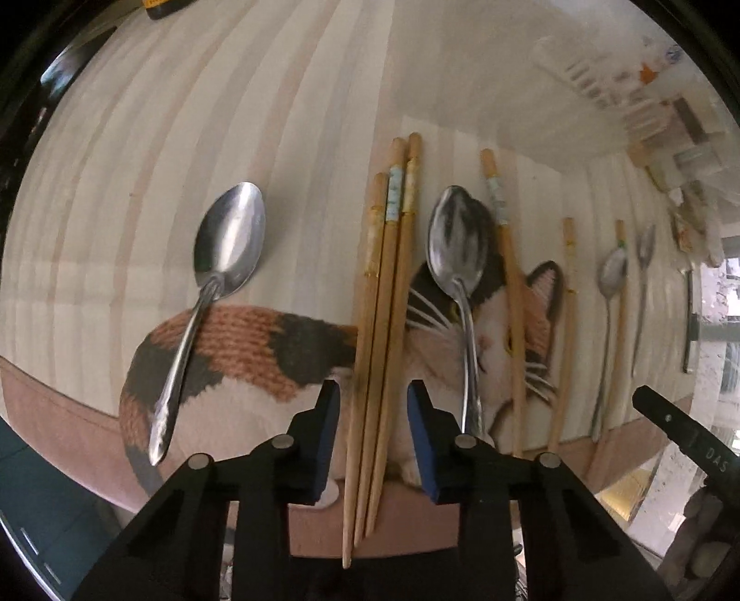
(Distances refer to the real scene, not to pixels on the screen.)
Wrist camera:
dist point 344,182 to point 457,210? A rough figure will do.
Answer: Roughly 64 millimeters.
dist point 215,432 to point 554,444? A rough figure will do.
Answer: Roughly 235 millimeters.
dist point 514,413 to point 502,277? A rough figure will do.
Answer: Roughly 88 millimeters.
What's the z-distance of point 344,182 from the camera? A rough figure will do.
Answer: Roughly 140 millimeters.
